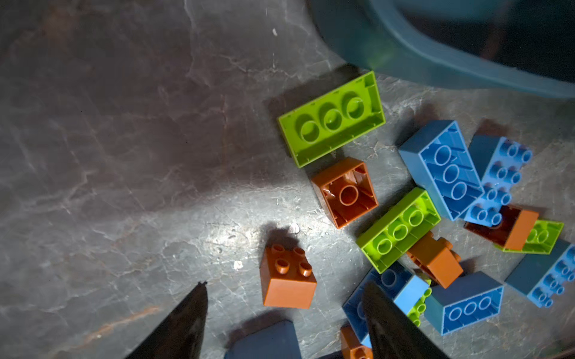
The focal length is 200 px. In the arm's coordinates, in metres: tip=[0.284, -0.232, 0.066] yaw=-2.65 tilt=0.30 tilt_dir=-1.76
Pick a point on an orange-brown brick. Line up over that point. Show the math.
Orange-brown brick: at (288, 278)
Spot straight below the gripper: (268, 232)
Gap right in the image ≈ 0.009 m
Gap up in the image ≈ -0.016 m
Image right, in the arm's axes = (cos(yaw), sin(yaw)) = (cos(-2.65), sin(-2.65)) = (-0.882, -0.472)
Image up, in the arm's axes = (-sin(yaw), cos(yaw)) = (0.472, -0.882)
Move = gap right · image right + gap up · image up = 0.009 · (-0.882, -0.472) + (-0.016) · (0.472, -0.882) = (-0.015, 0.010) m
New position = tip + move = (0.284, -0.232) + (-0.015, 0.010) = (0.269, -0.222) m
Distance to move = √((-0.015)² + 0.010²) = 0.018 m
Lined up already (within 0.02 m)? 0.018 < 0.02, so yes
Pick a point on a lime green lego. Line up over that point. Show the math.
Lime green lego: at (342, 115)
Spot straight below the gripper: (268, 232)
Gap right in the image ≈ 0.050 m
Gap up in the image ≈ 0.078 m
Image right, in the arm's axes = (cos(yaw), sin(yaw)) = (cos(-2.65), sin(-2.65)) = (-0.882, -0.472)
Image up, in the arm's axes = (-sin(yaw), cos(yaw)) = (0.472, -0.882)
Move = gap right · image right + gap up · image up = 0.050 · (-0.882, -0.472) + 0.078 · (0.472, -0.882) = (-0.007, -0.092) m
New position = tip + move = (0.284, -0.232) + (-0.007, -0.092) = (0.277, -0.324) m
Distance to move = √((-0.007)² + (-0.092)²) = 0.092 m
Lined up already (within 0.02 m)? 0.092 ≥ 0.02, so no
